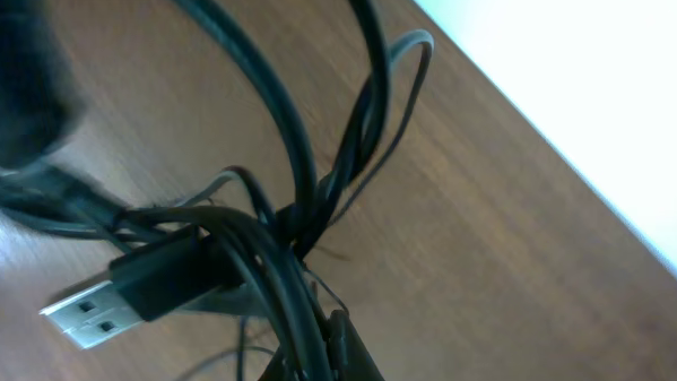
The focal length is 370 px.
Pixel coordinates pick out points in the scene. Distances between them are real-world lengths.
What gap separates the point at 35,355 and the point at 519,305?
1.704 ft

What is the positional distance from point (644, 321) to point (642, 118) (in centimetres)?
22.7

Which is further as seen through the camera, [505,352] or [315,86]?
[315,86]

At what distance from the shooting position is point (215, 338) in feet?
1.254

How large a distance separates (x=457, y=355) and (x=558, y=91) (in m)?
0.306

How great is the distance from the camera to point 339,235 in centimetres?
41.5

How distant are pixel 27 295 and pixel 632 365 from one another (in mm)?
656

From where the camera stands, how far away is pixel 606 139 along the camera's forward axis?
0.394m

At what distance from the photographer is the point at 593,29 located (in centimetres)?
33.5

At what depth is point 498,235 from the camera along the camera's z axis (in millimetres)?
425

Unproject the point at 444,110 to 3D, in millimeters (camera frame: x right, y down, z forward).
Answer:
(131, -99, 459)

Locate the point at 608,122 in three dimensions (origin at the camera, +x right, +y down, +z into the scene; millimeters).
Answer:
(276, -69, 381)

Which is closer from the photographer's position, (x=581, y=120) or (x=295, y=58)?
(x=581, y=120)

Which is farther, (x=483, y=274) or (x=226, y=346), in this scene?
(x=483, y=274)

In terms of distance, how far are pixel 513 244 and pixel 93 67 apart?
55.3cm

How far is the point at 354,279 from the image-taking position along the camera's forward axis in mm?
404

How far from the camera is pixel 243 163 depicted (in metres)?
0.429

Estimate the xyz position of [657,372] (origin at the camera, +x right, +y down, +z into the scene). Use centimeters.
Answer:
(33.9, 19.4, 39.9)

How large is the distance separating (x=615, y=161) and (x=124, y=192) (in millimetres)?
546

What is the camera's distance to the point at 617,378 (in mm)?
395

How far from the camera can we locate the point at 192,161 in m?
0.427
